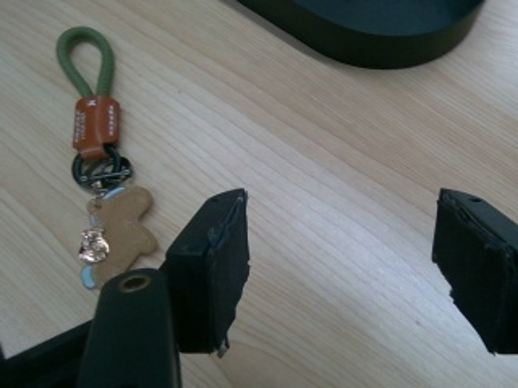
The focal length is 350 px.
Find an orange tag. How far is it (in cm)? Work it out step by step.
Location: (96, 115)
Endpoints: (75, 128), (118, 128)
Size in the image = 118 − 75 = 43 px
Physical size ≈ 2.4 cm
Distance from the camera = focal length × physical size ÷ size in the image = 350 × 2.4 ÷ 43 = 19.5 cm
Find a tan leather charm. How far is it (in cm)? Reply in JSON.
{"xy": [118, 210], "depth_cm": 19.1}
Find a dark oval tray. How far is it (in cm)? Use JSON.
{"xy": [376, 34], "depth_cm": 20.7}
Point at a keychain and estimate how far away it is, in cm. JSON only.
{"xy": [115, 240], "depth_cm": 18.7}
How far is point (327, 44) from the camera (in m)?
0.226
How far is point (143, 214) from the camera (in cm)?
19.2
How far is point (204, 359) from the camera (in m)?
0.170
